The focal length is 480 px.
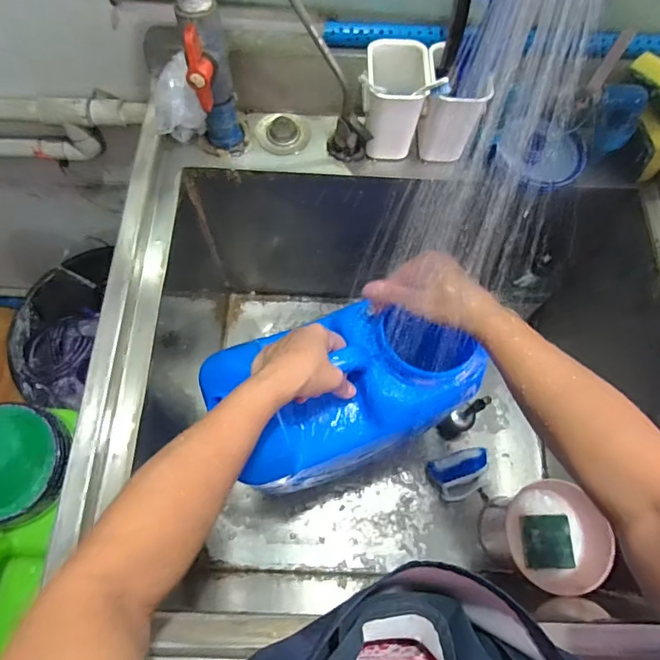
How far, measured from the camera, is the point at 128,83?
0.751 meters

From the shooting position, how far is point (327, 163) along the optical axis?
65.2cm

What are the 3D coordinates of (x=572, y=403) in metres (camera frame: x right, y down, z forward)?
(0.196, 0.060, 0.388)

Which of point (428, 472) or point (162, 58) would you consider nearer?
point (162, 58)

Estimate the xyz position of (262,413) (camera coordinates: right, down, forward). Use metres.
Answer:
(-0.058, 0.072, 0.416)

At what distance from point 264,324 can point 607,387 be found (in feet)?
2.252

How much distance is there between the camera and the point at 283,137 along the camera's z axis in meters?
0.650

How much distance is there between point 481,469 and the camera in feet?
2.778

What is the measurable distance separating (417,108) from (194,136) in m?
0.300

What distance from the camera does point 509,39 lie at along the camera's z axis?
21.18 inches

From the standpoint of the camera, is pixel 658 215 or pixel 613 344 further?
pixel 613 344

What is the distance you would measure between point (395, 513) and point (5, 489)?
60.3 centimetres

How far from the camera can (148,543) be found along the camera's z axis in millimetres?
330

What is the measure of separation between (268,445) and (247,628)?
16.9cm

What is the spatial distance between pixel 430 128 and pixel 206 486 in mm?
511

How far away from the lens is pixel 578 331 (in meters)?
0.822

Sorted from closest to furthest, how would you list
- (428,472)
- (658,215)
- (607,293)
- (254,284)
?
1. (658,215)
2. (607,293)
3. (428,472)
4. (254,284)

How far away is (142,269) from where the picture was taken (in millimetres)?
570

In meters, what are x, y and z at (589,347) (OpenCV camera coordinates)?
(0.438, 0.030, 0.809)

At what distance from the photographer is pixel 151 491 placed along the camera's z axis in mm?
346

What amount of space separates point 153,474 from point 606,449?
0.341 m

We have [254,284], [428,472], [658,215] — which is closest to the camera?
[658,215]

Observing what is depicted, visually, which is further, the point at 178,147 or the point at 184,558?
the point at 178,147
